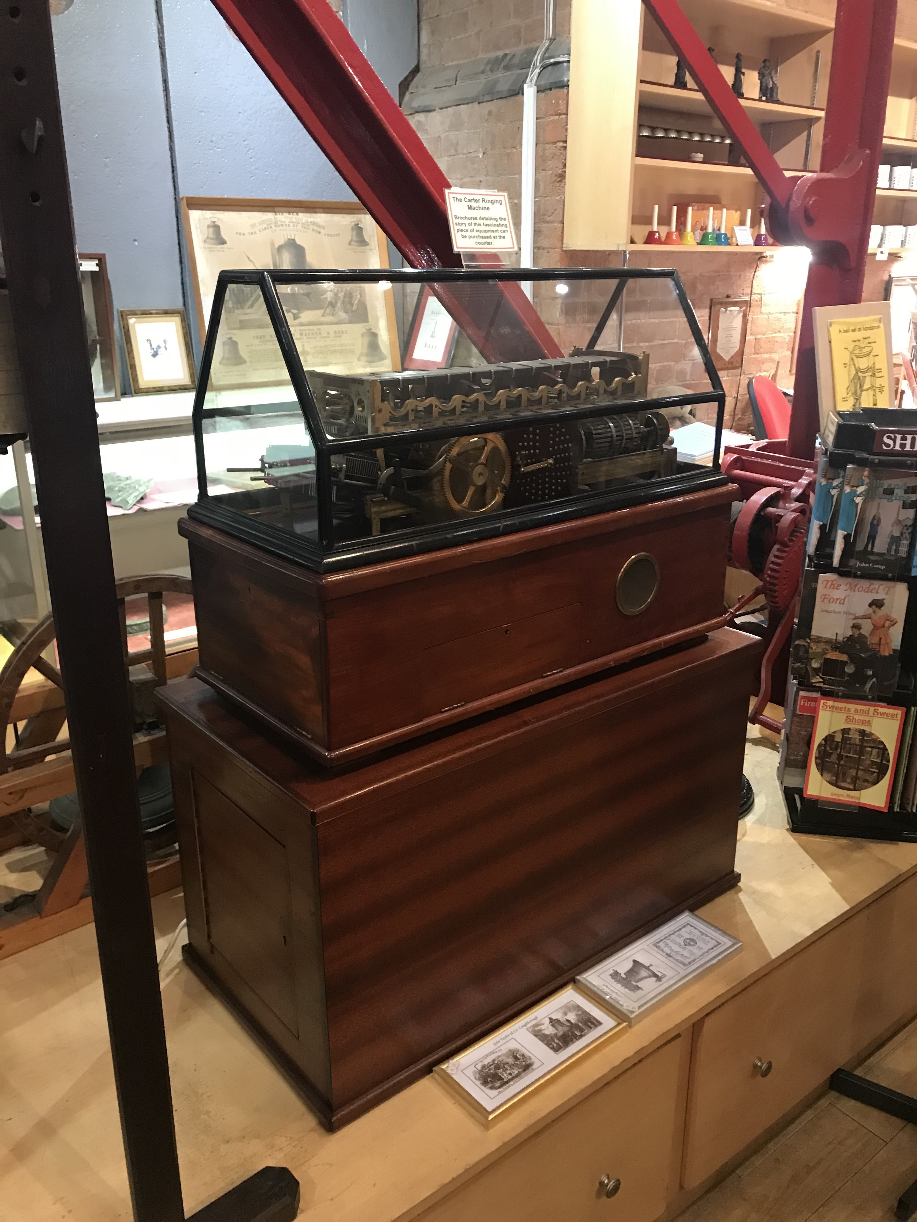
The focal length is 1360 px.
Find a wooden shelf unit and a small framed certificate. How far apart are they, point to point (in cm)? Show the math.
Wooden shelf unit: pixel (701, 105), depth ≈ 422.6 cm
Small framed certificate: pixel (526, 1051), depth ≈ 206.2 cm
Gap in the image plane ≈ 233.6 cm
Depth gap = 422.6 − 206.2 = 216.4 cm
Total distance = √(gap in the image plane² + depth gap²) = √(233.6² + 216.4²) = 318.4 cm
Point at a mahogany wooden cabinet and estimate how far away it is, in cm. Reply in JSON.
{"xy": [449, 859], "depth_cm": 197.9}
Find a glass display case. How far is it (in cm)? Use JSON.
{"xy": [441, 405], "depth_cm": 195.8}
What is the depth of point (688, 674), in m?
2.181
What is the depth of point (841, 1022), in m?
2.446
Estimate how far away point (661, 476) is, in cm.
217.5
